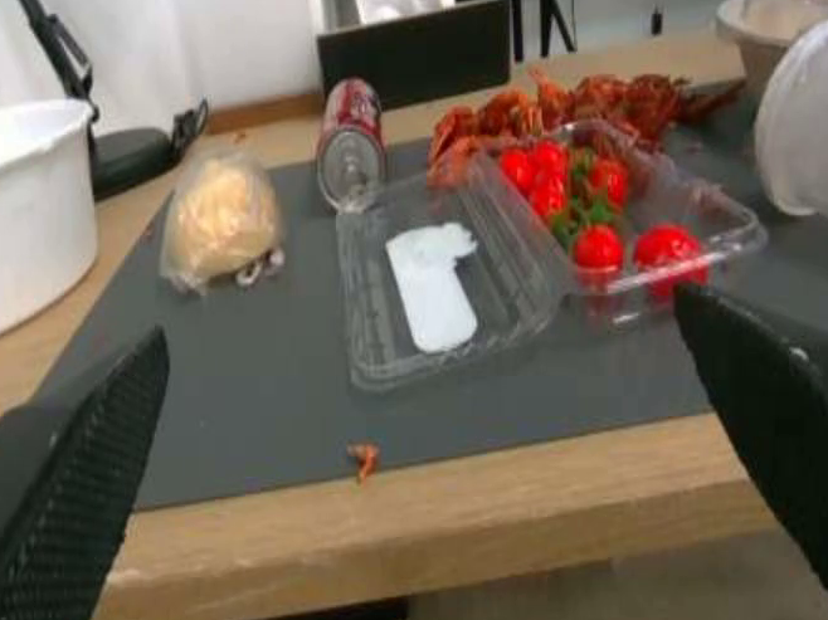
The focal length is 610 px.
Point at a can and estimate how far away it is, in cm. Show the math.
Pixel: (351, 160)
Edges: (318, 143), (381, 143)
Size in pixels = 381 − 318 = 63 px
True size ≈ 4.9 cm
Depth = focal length × true size / size in pixels = 610 × 4.9 / 63 = 47.4 cm
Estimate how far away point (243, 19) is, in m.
0.766
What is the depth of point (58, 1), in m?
0.790
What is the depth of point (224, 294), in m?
0.409
